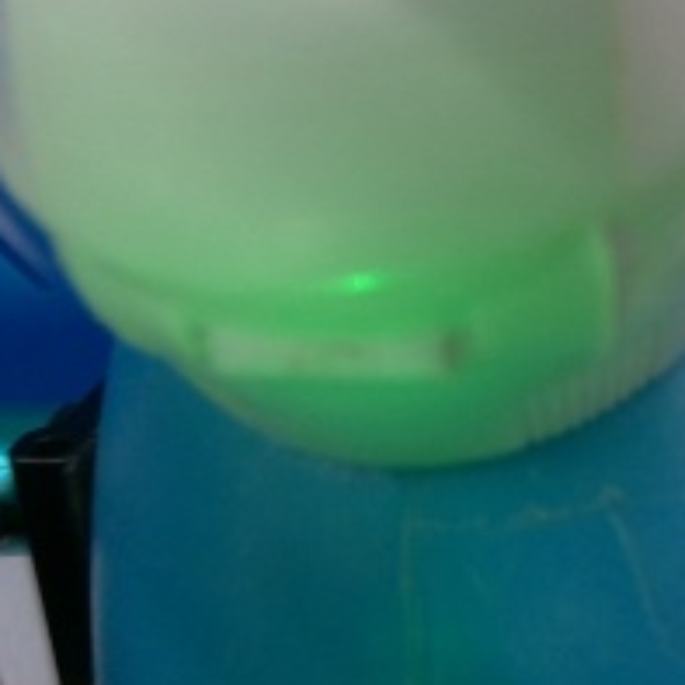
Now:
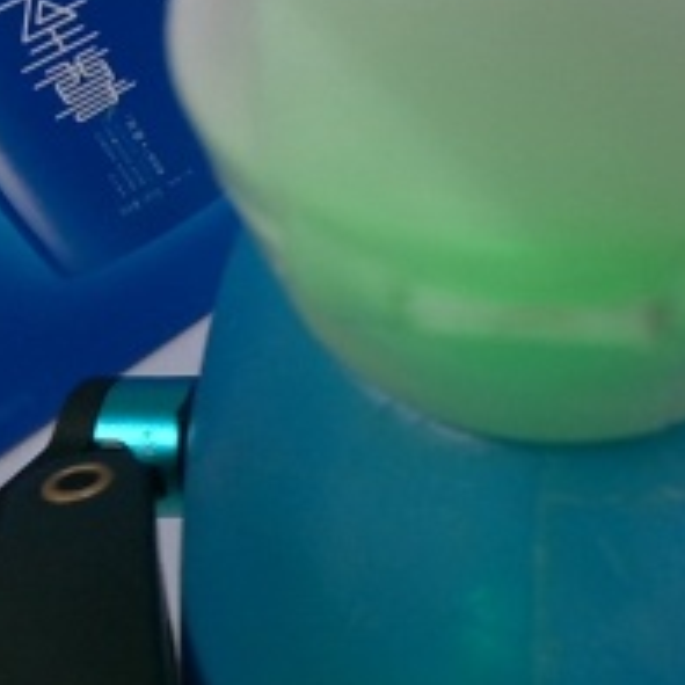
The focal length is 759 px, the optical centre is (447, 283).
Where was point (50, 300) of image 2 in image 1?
[32, 313]
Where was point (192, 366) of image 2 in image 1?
hidden
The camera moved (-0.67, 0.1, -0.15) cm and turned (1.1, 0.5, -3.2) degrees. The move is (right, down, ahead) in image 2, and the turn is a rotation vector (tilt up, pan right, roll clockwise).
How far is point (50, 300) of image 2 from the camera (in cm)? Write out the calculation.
Same point in image 1: (32, 313)
Lens distortion: small
With the camera's turn undone = (32, 313) rotated by (-1.1, -0.5, 3.2) degrees = (22, 304)
Disparity in x = 22 - 50 = -28 px
Pixels from centre = 22 - 447 = -425 px
Depth = (focal length * move right - pixels from centre * move ahead) / disparity = (759 * (-0.67) - (-425) * (-0.15)) / (-28) = (-508.53 - 63.75) / (-28) = -572.28 / (-28) = 20.4 cm
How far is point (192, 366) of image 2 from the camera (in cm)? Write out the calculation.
Same point in image 1: hidden, so can't triangulate
Depth by eye: about 24.3 cm
